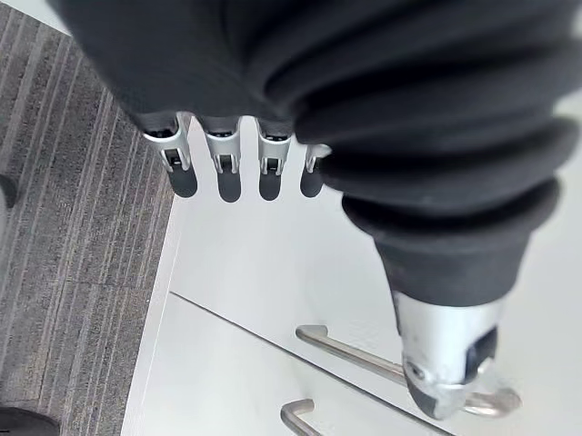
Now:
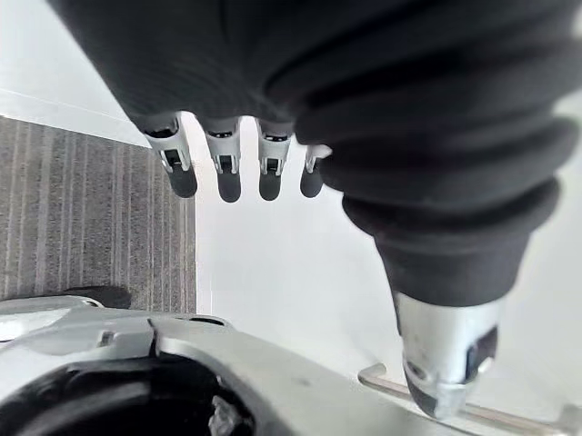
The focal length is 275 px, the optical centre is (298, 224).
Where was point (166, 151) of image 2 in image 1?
on the gripper
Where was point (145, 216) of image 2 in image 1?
[127, 147]
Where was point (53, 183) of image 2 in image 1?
[35, 84]
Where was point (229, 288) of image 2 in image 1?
[197, 239]
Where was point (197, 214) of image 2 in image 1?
hidden
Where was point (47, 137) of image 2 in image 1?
[41, 36]
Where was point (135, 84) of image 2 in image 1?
on the gripper
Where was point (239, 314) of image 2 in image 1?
[201, 266]
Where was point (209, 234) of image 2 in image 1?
hidden
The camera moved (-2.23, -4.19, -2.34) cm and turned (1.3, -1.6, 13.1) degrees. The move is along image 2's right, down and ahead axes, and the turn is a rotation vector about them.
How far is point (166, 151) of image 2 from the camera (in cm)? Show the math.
In image 1: it moves with the camera, so can't triangulate
Depth: about 13.3 cm
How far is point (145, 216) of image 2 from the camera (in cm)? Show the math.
In image 1: (127, 147)
Lens distortion: small
Without the rotation = (127, 147) rotated by (-1.3, 1.6, -13.1) degrees = (126, 194)
Shift in y = 194 - 216 = -22 px
Pixels from centre = 194 - 224 = -30 px
Depth = (focal length * move down - pixels from centre * move ahead) / shift = (275 * (-4.19) - (-30) * (-2.34)) / (-22) = (-1152.25 - 70.2) / (-22) = -1222.45 / (-22) = 55.6 cm
